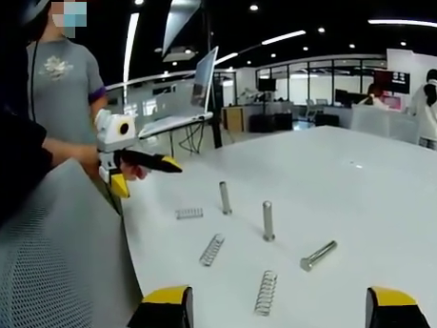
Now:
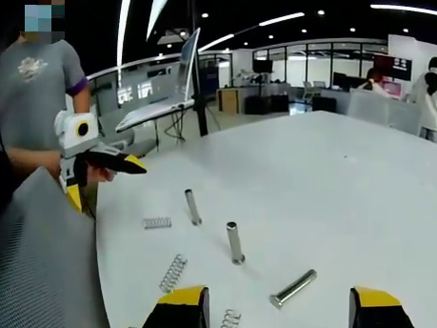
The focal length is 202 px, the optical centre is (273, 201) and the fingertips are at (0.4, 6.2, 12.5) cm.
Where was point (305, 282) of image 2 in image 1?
[328, 251]
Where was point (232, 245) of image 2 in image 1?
[266, 223]
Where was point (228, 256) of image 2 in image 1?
[259, 235]
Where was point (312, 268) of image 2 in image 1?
[333, 240]
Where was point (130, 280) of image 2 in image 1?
[168, 259]
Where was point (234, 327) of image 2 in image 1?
[272, 284]
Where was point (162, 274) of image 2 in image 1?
[200, 251]
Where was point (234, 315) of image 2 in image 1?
[272, 275]
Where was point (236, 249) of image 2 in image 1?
[269, 227]
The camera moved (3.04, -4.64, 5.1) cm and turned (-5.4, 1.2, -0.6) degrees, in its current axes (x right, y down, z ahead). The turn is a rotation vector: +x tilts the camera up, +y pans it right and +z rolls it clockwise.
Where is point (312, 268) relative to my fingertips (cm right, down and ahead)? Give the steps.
Same point in image 1: (333, 240)
Lens distortion: small
With the camera's turn undone = (333, 240) rotated by (5.4, -1.2, 0.6) degrees = (327, 221)
Parallax in y = 221 - 268 = -47 px
Pixels from centre = 221 - 201 = 20 px
Depth = (focal length * move down - pixels from centre * move ahead) / parallax = (202 * (-4.64) - 20 * 5.1) / (-47) = (-937.28 - 102) / (-47) = -1039.28 / (-47) = 22.1 cm
Right of the camera ~ 4.5 cm
Down from the camera ~ 7.8 cm
From the fingertips = (right, down, depth) - fingertips = (4.5, 7.8, 22.1) - (0.4, 6.2, 12.5) = (4.1, 1.6, 9.6) cm
If I closed now, would that point be between the fingertips? no
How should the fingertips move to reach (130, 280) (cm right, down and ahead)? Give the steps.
Same point in image 1: (168, 259)
Lens distortion: too large to triangulate
Estimated depth ~ 19.5 cm
Right of the camera ~ -18.3 cm
Down from the camera ~ 10.2 cm
From the fingertips = (right, down, depth) - fingertips = (-18.3, 10.2, 19.5) - (0.4, 6.2, 12.5) = (-18.7, 4.0, 7.0) cm
If I closed now, would that point be between the fingertips? no
